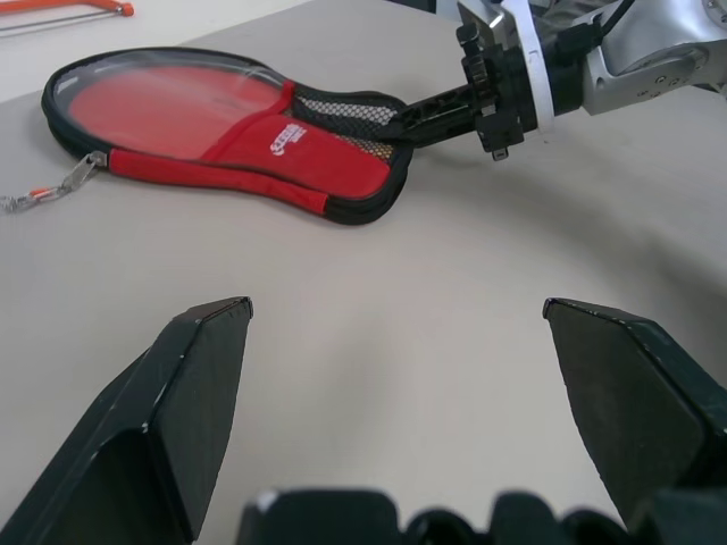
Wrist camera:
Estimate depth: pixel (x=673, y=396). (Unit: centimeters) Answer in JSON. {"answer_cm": 6.3}
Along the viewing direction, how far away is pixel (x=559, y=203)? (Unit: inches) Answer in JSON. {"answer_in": 12.7}
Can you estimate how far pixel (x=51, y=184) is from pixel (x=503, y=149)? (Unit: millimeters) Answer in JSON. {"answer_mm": 287}
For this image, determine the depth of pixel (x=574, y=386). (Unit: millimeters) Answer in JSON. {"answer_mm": 90}
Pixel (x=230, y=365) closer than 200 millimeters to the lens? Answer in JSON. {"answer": true}
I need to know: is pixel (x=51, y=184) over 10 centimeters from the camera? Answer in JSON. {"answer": true}
